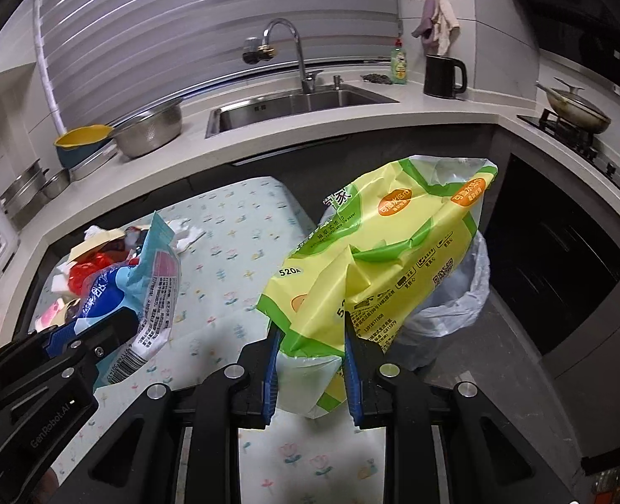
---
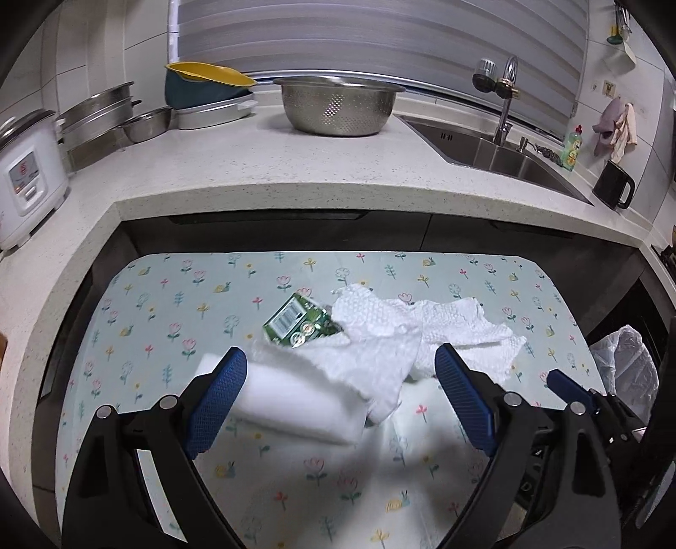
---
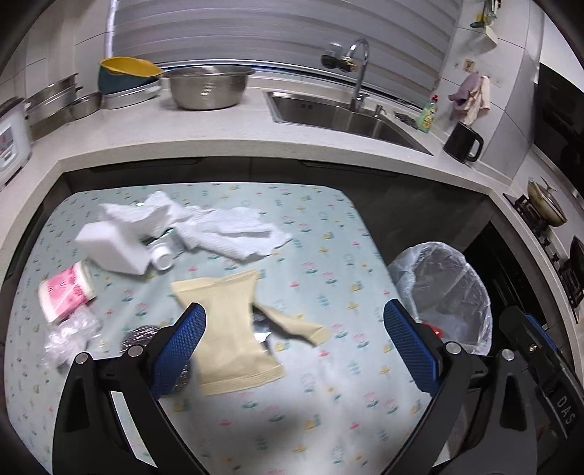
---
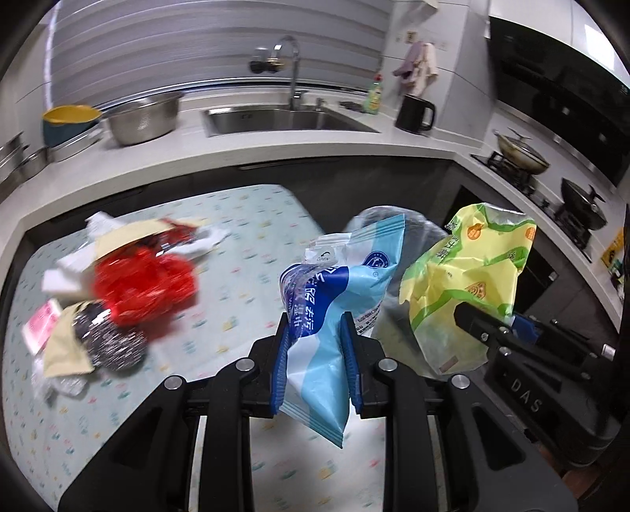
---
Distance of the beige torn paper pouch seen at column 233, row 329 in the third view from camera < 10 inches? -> Yes.
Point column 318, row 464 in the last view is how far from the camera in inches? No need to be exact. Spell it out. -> Seven inches.
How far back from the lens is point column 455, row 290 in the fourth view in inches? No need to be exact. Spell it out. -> Six inches.
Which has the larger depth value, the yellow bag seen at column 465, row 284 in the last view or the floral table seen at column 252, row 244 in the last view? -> The floral table.
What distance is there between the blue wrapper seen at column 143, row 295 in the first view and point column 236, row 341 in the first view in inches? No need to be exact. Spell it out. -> Six inches.
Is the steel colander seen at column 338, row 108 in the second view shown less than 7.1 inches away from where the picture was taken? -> No.
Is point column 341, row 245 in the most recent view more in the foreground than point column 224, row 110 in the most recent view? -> Yes.
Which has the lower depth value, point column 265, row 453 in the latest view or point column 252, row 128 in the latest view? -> Point column 265, row 453 in the latest view.
